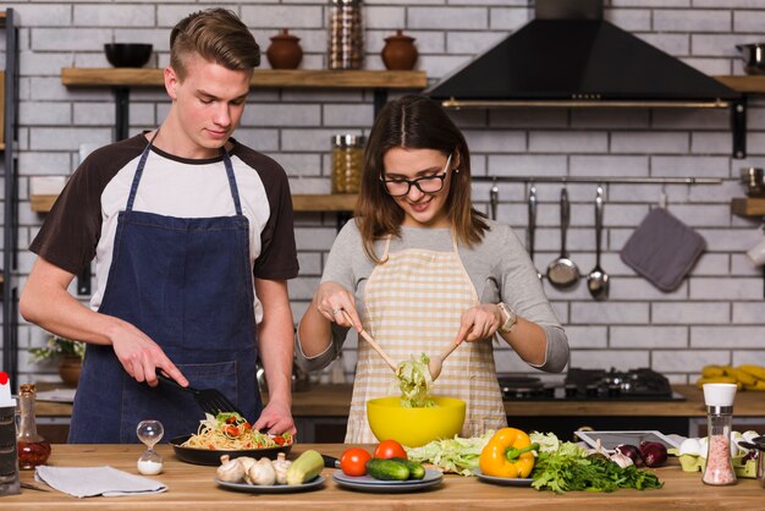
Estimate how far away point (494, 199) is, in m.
5.160
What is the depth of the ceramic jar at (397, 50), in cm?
498.0
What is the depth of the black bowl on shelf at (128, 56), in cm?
490.6
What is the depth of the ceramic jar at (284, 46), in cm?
494.5
